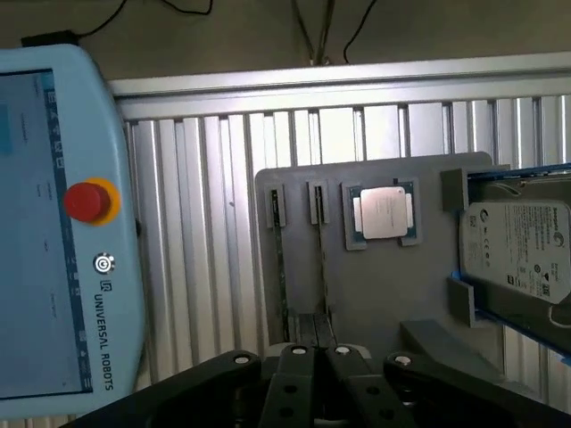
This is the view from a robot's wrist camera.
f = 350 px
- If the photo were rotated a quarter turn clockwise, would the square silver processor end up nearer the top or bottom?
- Bottom.
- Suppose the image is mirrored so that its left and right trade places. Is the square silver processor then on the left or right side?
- Left.
